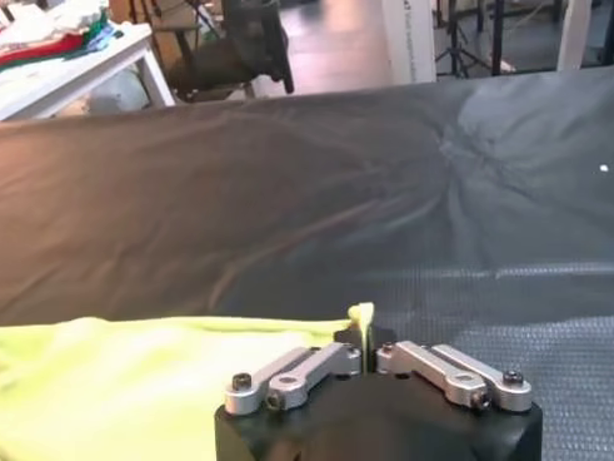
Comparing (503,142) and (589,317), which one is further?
(503,142)

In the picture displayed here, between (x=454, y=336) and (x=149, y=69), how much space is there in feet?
3.900

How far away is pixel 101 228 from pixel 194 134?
0.160 metres

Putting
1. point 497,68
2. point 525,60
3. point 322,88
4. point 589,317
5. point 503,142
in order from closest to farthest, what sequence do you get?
point 589,317 → point 503,142 → point 497,68 → point 525,60 → point 322,88

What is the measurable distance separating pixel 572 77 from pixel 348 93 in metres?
0.235

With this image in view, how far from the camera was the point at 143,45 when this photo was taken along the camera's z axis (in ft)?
3.701

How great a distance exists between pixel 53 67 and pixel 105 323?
89.6 cm

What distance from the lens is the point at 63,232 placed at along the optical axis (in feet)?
1.292

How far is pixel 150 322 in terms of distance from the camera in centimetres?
26.9

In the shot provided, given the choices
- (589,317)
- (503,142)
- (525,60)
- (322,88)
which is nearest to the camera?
(589,317)

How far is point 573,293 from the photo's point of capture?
215 millimetres

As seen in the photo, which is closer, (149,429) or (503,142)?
(149,429)

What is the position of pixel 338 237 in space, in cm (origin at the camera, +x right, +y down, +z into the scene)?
(2.3, 0.5, 29.8)

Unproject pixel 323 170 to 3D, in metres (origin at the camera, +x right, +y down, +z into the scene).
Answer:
(0.015, -0.053, 0.368)

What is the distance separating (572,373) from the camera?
18.3 centimetres

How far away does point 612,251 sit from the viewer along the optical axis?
0.229 metres

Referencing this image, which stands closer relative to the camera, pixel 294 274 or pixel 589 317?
pixel 589 317

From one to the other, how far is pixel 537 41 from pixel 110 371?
9.383 ft

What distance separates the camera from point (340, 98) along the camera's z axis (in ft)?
1.549

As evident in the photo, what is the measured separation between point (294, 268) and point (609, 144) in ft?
0.859

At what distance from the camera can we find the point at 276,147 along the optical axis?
0.419 m

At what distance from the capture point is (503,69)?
2062 millimetres

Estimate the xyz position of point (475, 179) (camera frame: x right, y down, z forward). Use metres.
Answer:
(0.131, -0.039, 0.308)
